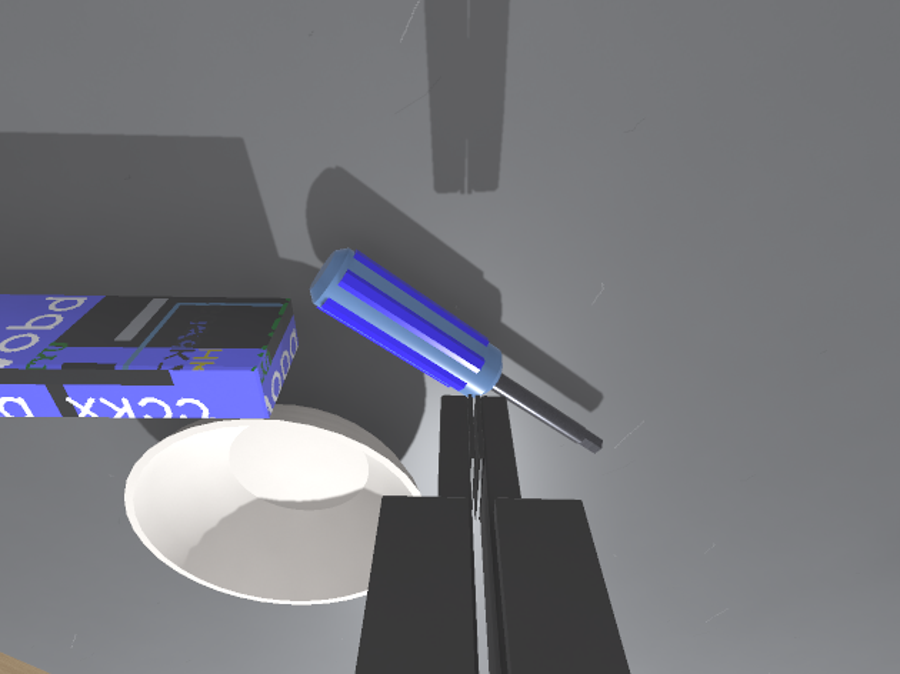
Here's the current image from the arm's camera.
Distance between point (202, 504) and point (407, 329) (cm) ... 13 centimeters
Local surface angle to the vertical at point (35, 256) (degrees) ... 90°
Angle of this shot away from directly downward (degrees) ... 34°
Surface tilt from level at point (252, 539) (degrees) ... 49°
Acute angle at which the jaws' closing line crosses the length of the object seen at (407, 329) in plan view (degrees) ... 38°
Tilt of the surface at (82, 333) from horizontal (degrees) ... 90°
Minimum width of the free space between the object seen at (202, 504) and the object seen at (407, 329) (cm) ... 3 centimeters
